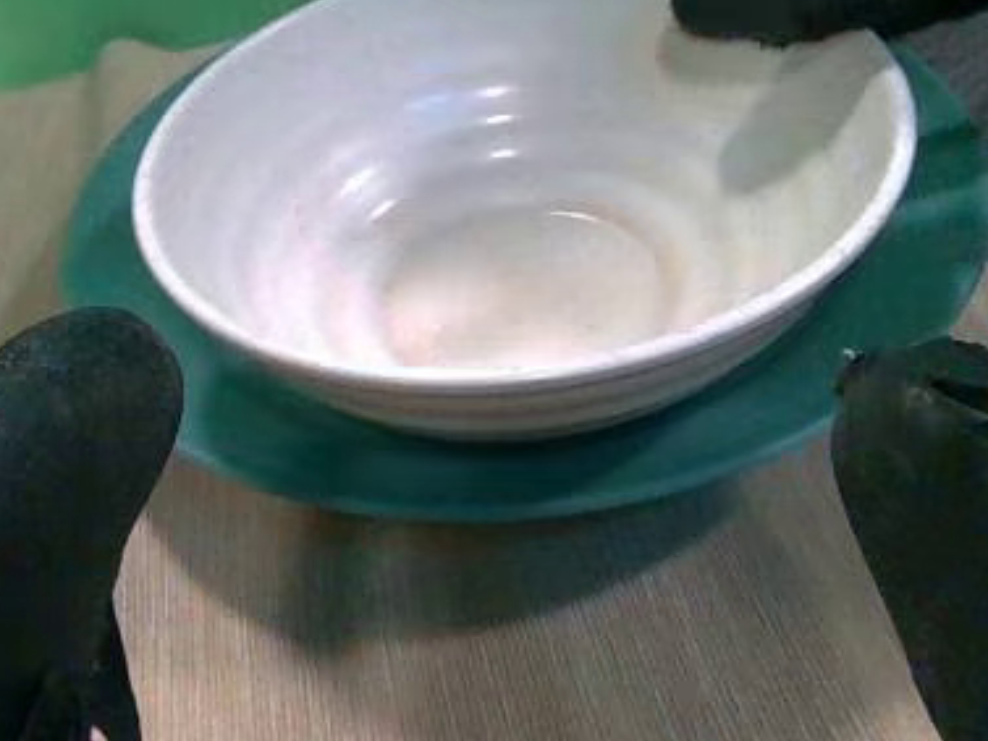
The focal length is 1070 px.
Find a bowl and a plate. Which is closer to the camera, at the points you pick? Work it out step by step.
Bowl: pixel (470, 197), depth ≈ 28.3 cm
Plate: pixel (313, 454), depth ≈ 20.3 cm
Depths: 20.3 < 28.3
Closer: plate
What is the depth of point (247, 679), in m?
0.205
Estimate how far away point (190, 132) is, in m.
0.248
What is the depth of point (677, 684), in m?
0.191
